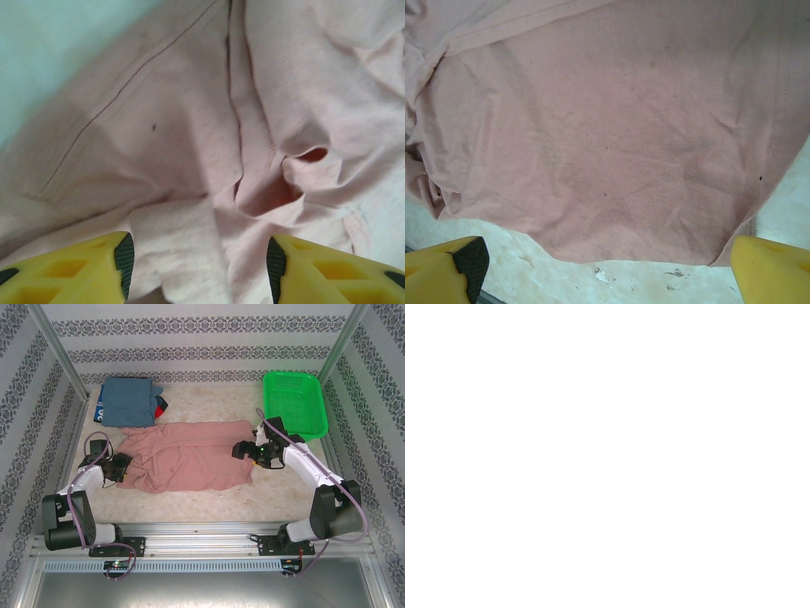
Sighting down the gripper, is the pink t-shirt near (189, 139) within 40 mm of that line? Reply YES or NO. YES.
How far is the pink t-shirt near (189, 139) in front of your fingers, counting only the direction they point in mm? That'd be 46 mm.
